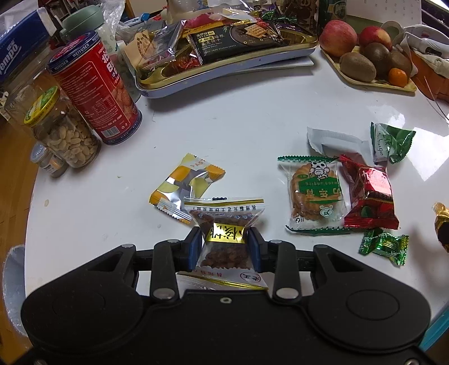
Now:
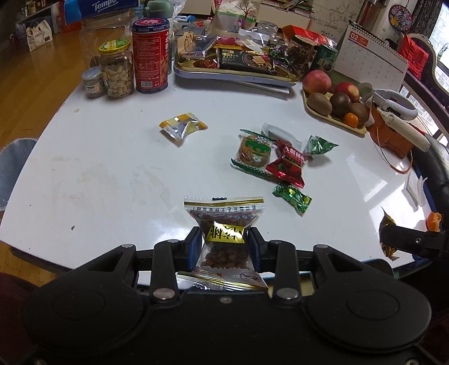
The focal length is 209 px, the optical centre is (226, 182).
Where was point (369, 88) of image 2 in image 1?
[394, 27]
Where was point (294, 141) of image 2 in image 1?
[360, 145]
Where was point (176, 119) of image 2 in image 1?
[171, 181]
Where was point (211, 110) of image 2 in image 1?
[218, 135]
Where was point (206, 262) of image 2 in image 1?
moved
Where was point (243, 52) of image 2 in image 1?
[228, 27]
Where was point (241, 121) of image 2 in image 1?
[270, 137]
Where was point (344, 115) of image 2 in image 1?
[388, 73]
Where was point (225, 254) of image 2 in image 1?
moved
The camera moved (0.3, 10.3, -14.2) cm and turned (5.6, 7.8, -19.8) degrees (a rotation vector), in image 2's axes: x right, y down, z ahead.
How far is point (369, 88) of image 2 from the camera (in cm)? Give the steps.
Same point in image 1: (394, 27)
Lens distortion: too large to triangulate
Estimated depth ≈ 45.2 cm
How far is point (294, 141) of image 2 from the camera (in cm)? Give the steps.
Same point in image 1: (360, 145)
Lens distortion: too large to triangulate
Estimated depth ≈ 36.1 cm
